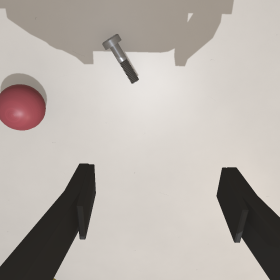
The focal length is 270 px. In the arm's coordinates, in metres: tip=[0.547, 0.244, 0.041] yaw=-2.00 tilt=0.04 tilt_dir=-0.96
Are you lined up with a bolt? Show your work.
Bolt: at (120, 57)
Spot straight below the gripper: (145, 95)
Error right in the image ≈ -0.022 m
Error up in the image ≈ 0.034 m
Image right, in the arm's axes = (cos(yaw), sin(yaw)) = (cos(-2.00), sin(-2.00)) = (-0.416, -0.909)
Image up, in the arm's axes = (-sin(yaw), cos(yaw)) = (0.909, -0.416)
Move = error right × image right + error up × image up = -0.022 × (-0.416, -0.909) + 0.034 × (0.909, -0.416) = (0.040, 0.006) m
Target = tip + move = (0.547, 0.244) + (0.040, 0.006) = (0.587, 0.250) m
Length of the move = √(0.040² + 0.006²) = 0.040 m
Lined up (within 0.02 m)? 0.040 ≥ 0.02, so no
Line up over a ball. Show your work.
Ball: at (21, 107)
Spot straight below the gripper: (145, 95)
Error right in the image ≈ -0.097 m
Error up in the image ≈ -0.002 m
Image right, in the arm's axes = (cos(yaw), sin(yaw)) = (cos(-2.00), sin(-2.00)) = (-0.416, -0.909)
Image up, in the arm's axes = (-sin(yaw), cos(yaw)) = (0.909, -0.416)
Move = error right × image right + error up × image up = -0.097 × (-0.416, -0.909) + (-0.002) × (0.909, -0.416) = (0.039, 0.089) m
Target = tip + move = (0.547, 0.244) + (0.039, 0.089) = (0.586, 0.333) m
Length of the move = √(0.039² + 0.089²) = 0.097 m
Lined up to begin with (within 0.02 m)? 0.097 ≥ 0.02, so no
